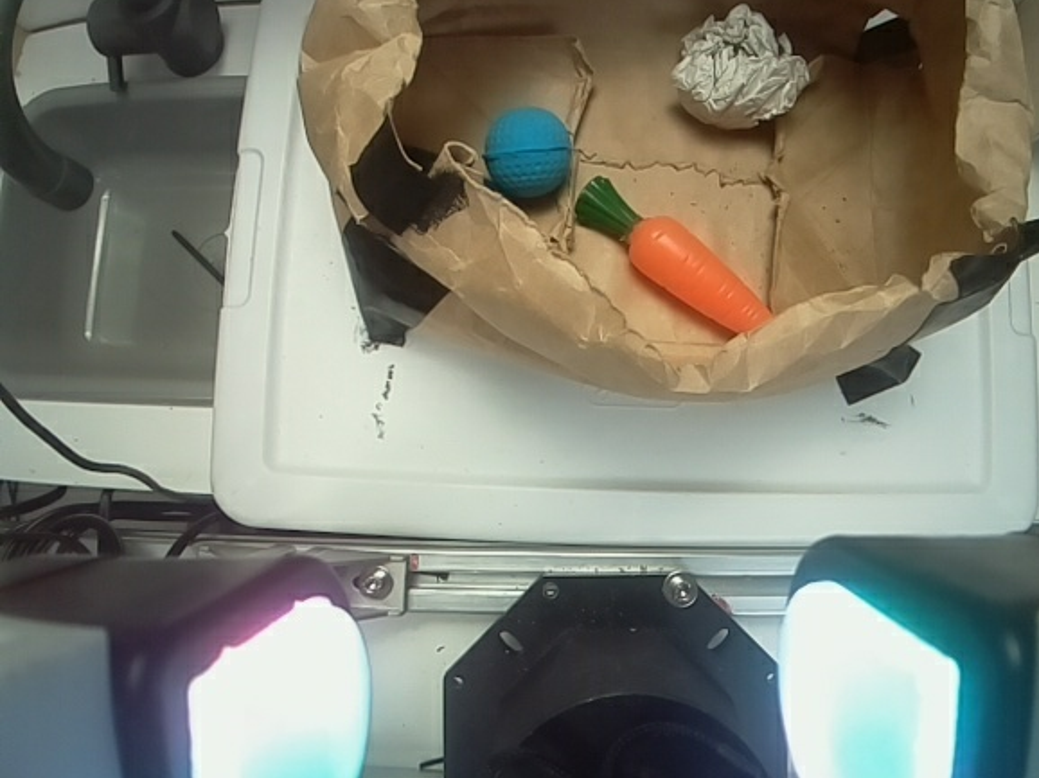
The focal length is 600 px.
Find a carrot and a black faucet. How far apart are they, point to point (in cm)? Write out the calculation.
Carrot: at (666, 250), depth ≈ 26.9 cm
Black faucet: at (153, 17), depth ≈ 28.1 cm
Gap across the image ≈ 28.7 cm
Depth gap = 28.1 − 26.9 = 1.2 cm
Straight-line distance = √(gap across the image² + depth gap²) = √(28.7² + 1.2²) = 28.7 cm
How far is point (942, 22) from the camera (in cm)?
20.9
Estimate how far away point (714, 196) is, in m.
0.295
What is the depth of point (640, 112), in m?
0.298
